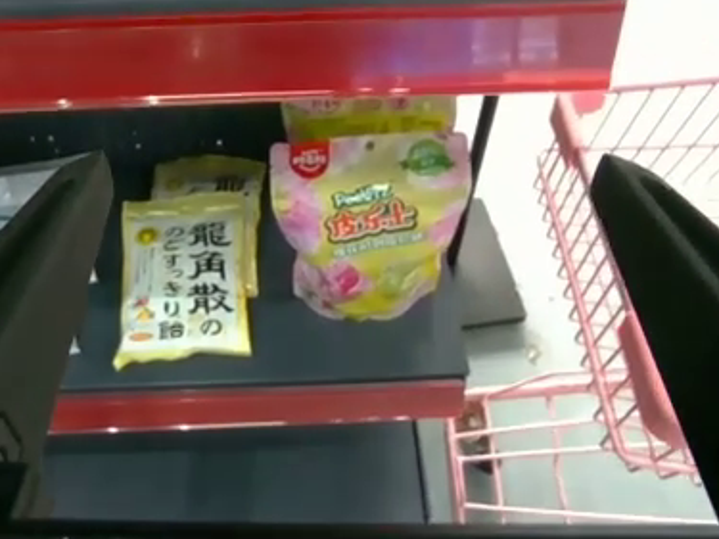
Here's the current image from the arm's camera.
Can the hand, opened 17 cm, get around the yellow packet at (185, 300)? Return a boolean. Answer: true
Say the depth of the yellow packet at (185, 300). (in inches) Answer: The camera is 25.0 in from the yellow packet at (185, 300).
